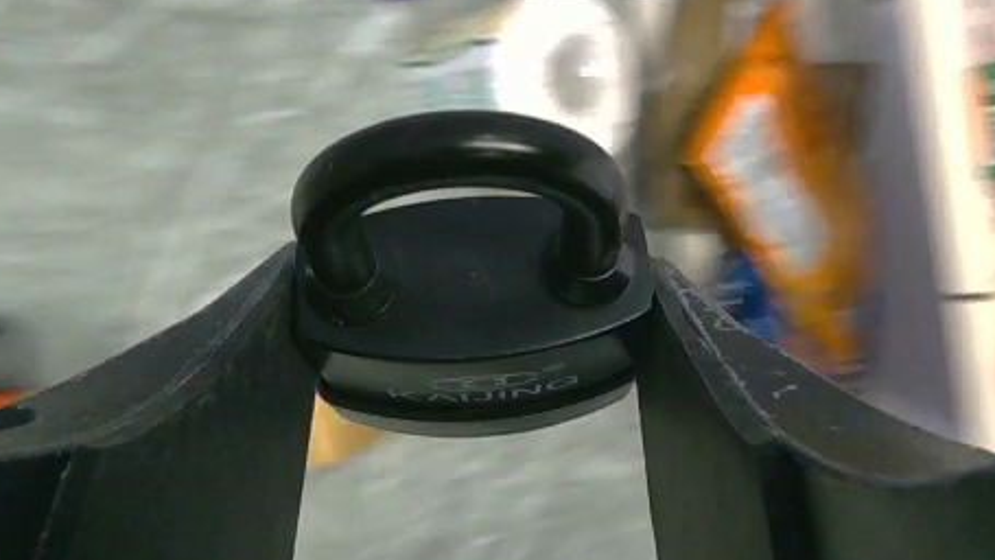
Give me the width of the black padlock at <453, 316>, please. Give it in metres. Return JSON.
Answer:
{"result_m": 0.052}
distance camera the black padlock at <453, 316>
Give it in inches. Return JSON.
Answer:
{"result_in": 4.8}
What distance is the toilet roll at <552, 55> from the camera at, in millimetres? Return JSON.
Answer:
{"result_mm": 461}
